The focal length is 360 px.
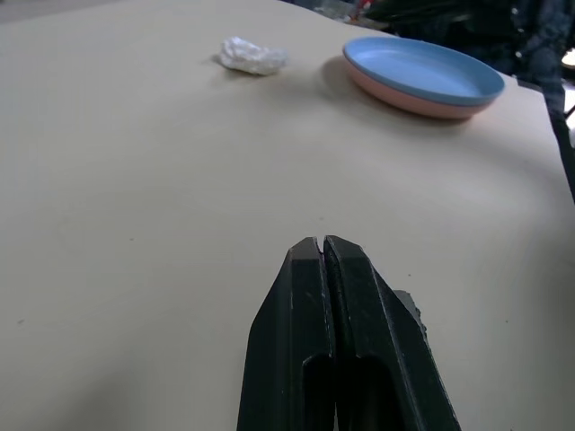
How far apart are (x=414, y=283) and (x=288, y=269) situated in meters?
0.152

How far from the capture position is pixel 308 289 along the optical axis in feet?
0.230

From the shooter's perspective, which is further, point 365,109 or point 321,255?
point 365,109

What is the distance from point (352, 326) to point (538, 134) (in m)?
0.460

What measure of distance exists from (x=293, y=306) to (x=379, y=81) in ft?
1.094

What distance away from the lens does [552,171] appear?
0.347 m

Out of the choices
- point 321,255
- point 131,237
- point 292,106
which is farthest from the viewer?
point 292,106

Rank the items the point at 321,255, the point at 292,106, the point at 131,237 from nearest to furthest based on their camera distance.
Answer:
the point at 321,255 < the point at 131,237 < the point at 292,106

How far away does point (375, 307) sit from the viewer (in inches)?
2.59

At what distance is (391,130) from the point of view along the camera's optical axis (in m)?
0.337

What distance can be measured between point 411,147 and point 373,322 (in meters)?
0.289

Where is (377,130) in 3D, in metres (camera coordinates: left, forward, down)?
(-0.084, 0.333, -0.081)

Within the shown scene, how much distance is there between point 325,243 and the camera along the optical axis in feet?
0.290

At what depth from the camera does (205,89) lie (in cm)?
33.5

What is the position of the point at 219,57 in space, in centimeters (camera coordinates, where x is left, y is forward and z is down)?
(7.6, 39.4, -17.7)

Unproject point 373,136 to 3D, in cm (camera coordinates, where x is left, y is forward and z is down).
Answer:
(-7.8, 32.4, -7.4)

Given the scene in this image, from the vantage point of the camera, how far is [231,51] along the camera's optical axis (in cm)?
37.4

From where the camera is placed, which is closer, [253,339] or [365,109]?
[253,339]

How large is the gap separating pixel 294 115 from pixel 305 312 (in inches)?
11.24

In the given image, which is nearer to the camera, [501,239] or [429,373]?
[429,373]

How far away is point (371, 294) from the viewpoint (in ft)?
0.224

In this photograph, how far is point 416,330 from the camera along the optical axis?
0.065 meters

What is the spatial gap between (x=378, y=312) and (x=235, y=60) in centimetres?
36.0
